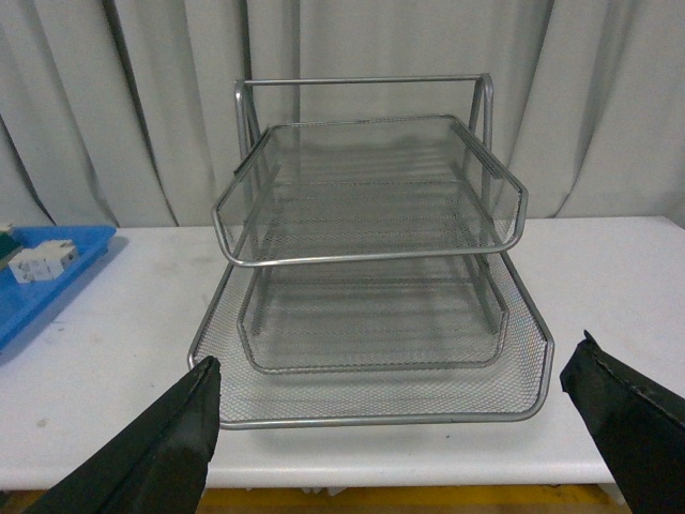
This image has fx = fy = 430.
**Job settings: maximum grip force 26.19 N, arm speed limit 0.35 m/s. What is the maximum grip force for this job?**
The maximum grip force is 26.19 N.

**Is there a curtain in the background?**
Yes, a pale curtain hangs behind the table.

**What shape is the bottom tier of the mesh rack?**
It is a rectangle with rounded corners.

**What depth does the camera see the rack at pixel (369, 257) at?**
33.6 centimetres

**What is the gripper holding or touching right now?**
Nothing

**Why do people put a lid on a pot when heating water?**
A lid keeps heat in, so the water boils faster.

